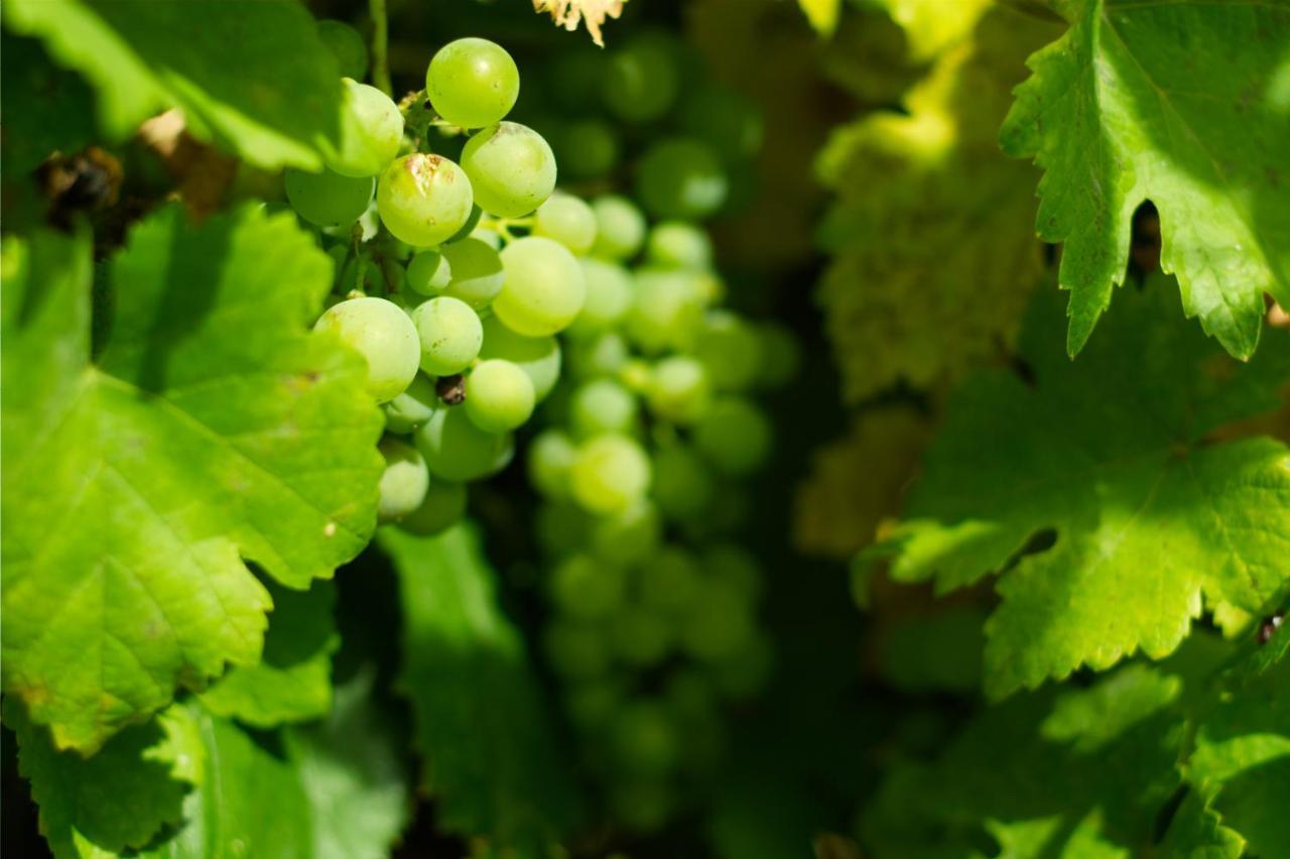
The object referred to as the green grape at (377, 342) is roughly 1.4 centimeters long.
Measured in 3D, the distance from the green grape at (377, 342) to the grape leaf at (475, 700) is 10.0 centimeters.
